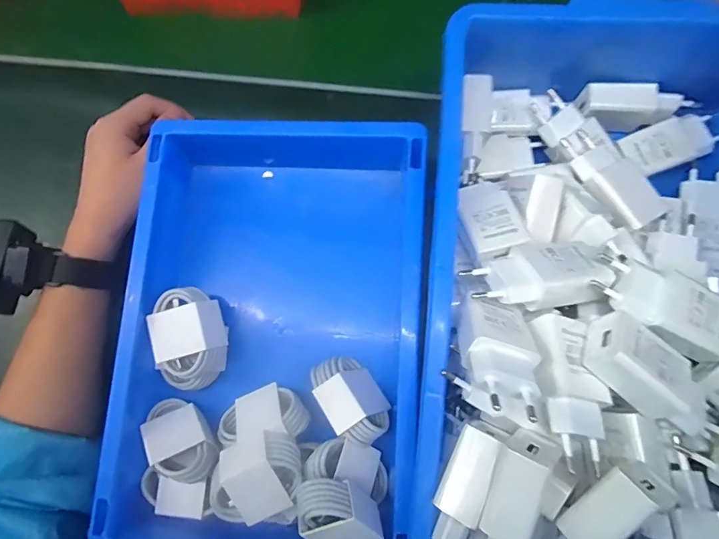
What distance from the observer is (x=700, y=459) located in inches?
9.78

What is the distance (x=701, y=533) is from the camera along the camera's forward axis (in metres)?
0.232

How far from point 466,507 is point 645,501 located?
81 millimetres

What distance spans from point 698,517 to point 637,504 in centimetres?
4.8

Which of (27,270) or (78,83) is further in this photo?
(78,83)

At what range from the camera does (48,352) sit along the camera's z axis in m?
0.306

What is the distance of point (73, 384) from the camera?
0.319m

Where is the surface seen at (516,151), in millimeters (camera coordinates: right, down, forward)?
(125, -95, 356)

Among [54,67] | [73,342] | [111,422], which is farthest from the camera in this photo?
[54,67]

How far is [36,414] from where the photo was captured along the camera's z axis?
30.5 cm

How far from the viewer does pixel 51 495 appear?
0.911ft

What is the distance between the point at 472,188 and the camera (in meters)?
0.312

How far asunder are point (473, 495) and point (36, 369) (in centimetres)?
31.6

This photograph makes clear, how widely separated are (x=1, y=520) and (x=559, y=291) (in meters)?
0.375

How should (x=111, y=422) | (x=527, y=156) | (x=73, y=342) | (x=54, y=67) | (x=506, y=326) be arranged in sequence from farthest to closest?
(x=54, y=67)
(x=527, y=156)
(x=73, y=342)
(x=111, y=422)
(x=506, y=326)

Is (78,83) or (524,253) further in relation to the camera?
(78,83)

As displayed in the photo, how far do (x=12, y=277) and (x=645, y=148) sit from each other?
490mm

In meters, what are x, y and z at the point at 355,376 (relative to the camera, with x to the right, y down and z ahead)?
(-0.004, 0.078, 0.315)

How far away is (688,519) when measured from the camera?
0.236 metres

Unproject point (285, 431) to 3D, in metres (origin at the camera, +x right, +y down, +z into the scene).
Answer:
(-0.053, 0.114, 0.296)

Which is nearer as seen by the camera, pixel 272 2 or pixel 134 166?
pixel 134 166

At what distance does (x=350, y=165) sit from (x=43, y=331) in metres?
0.277

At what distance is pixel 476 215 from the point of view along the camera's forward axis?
0.954ft
